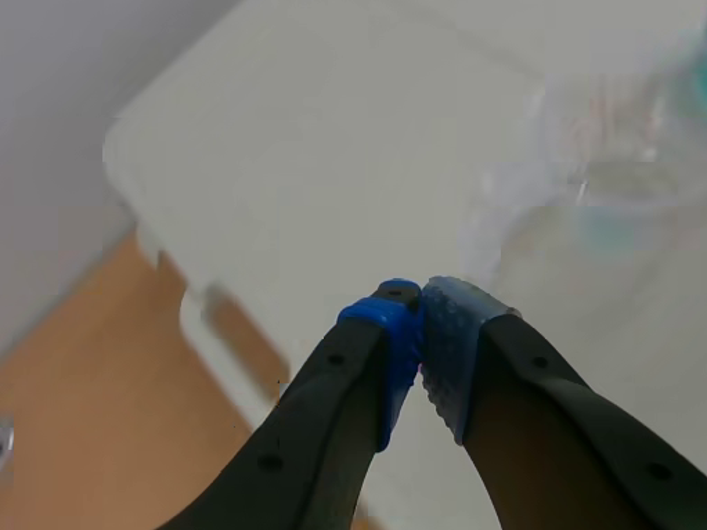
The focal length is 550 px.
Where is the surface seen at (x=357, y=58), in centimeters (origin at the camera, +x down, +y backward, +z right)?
(-16.1, -42.9, 0.4)

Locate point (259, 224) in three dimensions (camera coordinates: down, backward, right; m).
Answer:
(-0.029, -0.394, -0.067)

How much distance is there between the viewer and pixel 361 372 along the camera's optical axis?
3.55 inches

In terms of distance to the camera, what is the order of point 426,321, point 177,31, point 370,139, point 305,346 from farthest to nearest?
point 177,31 > point 370,139 > point 305,346 > point 426,321

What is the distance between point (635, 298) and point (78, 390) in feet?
2.098

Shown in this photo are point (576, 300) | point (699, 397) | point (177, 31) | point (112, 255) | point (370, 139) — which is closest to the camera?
point (699, 397)

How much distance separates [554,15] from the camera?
1.254 feet

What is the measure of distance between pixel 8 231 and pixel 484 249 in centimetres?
60.3

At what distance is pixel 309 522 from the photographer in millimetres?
62

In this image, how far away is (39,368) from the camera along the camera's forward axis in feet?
2.325

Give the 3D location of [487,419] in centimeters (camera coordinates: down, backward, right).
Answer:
(2.9, -9.9, 2.5)

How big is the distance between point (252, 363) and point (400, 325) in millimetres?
318

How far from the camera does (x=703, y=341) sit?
0.876ft

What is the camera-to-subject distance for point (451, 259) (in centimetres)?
33.3

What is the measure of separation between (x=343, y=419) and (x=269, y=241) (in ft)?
1.023

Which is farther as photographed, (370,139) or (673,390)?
(370,139)

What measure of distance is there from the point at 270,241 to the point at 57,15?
386 mm

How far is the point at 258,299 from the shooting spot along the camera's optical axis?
372mm

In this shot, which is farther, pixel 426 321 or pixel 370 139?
pixel 370 139

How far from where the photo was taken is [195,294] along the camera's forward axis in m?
0.433

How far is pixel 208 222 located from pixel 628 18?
0.325 meters

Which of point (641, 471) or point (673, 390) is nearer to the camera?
point (641, 471)

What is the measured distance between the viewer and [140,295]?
0.698 meters
